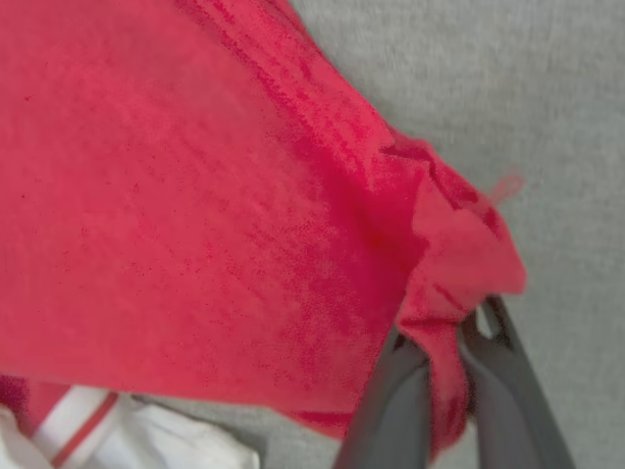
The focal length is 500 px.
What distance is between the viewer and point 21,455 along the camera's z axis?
16.7 centimetres

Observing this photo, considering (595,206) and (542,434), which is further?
(595,206)

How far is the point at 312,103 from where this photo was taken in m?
0.149

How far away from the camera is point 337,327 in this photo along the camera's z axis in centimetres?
15.7

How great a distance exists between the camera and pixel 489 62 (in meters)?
0.142

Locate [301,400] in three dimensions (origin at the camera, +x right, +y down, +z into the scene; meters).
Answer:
(-0.003, 0.053, 0.164)

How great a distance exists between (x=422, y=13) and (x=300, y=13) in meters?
0.036

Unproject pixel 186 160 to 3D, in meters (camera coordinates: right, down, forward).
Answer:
(-0.036, -0.022, 0.161)

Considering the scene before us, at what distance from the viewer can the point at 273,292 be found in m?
0.161

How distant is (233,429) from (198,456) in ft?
0.042

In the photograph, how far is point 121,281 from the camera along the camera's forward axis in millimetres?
171

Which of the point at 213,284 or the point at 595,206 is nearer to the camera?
the point at 595,206

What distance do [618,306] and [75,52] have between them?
183 millimetres

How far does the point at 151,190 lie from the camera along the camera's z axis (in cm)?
16.5

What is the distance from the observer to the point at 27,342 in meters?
0.178

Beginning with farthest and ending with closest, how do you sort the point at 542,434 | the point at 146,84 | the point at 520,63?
the point at 146,84 > the point at 520,63 > the point at 542,434

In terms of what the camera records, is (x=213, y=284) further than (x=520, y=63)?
Yes

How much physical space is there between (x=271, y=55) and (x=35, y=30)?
0.069 m

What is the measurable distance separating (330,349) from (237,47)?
0.308ft

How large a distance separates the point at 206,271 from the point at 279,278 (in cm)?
2.2

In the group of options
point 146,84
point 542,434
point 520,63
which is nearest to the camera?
point 542,434

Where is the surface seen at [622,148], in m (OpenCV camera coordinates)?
(0.095, -0.027, 0.137)

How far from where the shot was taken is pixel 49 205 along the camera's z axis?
6.78 inches
